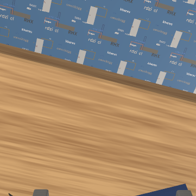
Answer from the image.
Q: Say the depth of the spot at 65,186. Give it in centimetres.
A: about 31.6 cm
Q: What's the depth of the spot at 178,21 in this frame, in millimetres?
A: about 1045 mm
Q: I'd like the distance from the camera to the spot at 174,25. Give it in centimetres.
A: about 105.1 cm
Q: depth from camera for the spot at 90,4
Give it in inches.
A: about 40.1 in
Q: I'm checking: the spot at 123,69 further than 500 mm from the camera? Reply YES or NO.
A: YES
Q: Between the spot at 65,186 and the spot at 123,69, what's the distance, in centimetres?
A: about 83.5 cm
